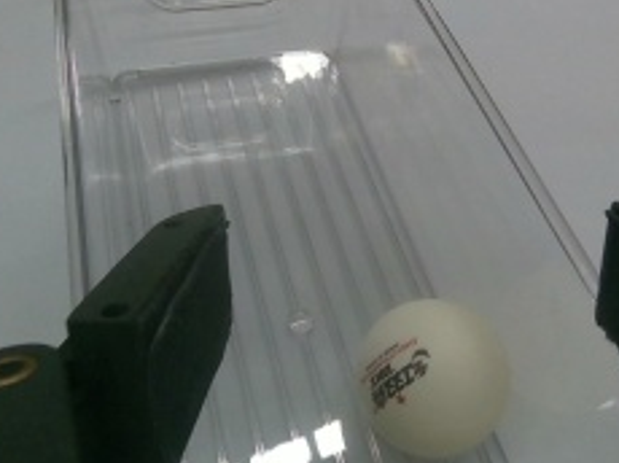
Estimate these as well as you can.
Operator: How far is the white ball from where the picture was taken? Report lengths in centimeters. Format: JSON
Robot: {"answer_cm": 14.0}
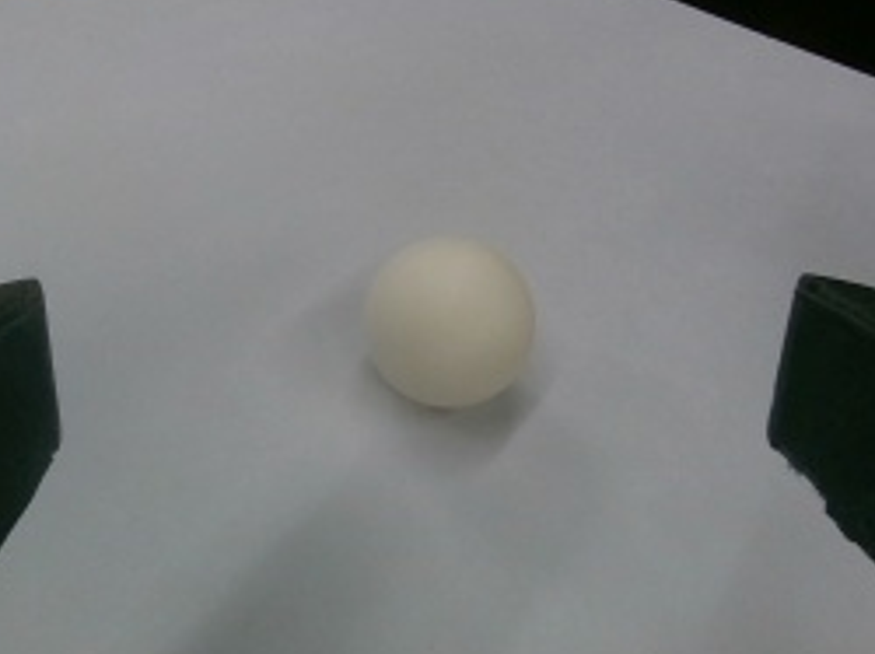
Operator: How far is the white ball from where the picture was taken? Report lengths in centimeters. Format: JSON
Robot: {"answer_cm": 16.3}
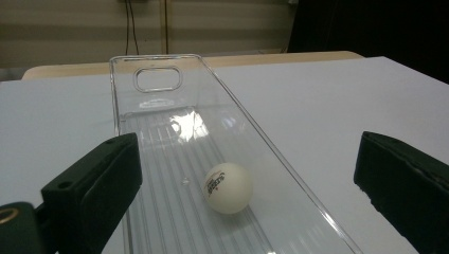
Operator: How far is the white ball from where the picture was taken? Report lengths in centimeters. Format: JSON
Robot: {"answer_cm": 17.4}
